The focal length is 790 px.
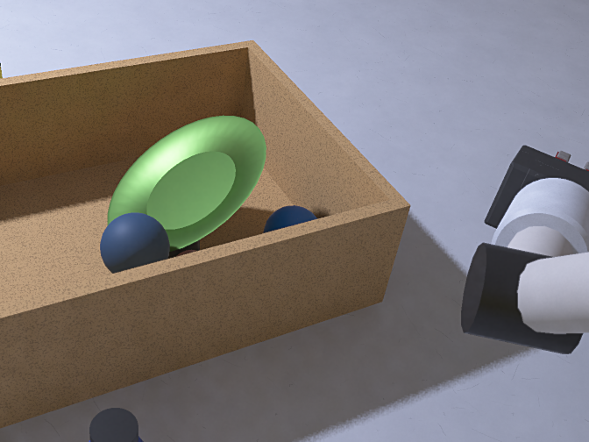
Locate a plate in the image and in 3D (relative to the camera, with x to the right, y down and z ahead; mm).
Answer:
(194, 177), at (-94, -41, 735)

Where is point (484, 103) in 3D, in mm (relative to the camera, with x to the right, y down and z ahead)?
(253, -157, 1061)

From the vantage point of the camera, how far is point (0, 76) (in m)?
0.931

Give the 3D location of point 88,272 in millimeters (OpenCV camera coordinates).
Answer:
(-192, 48, 728)

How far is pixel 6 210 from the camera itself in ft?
2.546

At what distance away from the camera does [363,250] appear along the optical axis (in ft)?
2.243

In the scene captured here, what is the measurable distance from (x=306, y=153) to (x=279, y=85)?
0.078 meters

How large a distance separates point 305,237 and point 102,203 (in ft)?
0.883

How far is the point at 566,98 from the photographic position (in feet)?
3.603

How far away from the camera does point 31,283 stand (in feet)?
2.321

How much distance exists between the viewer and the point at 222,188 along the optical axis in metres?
0.706

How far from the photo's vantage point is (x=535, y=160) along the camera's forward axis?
0.614 meters

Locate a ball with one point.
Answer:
(133,242)

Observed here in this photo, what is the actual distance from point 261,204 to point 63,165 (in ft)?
0.702

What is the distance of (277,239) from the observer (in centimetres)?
62.1

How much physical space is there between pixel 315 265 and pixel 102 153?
0.307 m

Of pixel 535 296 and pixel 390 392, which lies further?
pixel 390 392

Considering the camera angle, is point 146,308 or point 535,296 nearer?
point 535,296

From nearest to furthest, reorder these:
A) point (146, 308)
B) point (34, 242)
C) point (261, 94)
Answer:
point (146, 308), point (34, 242), point (261, 94)
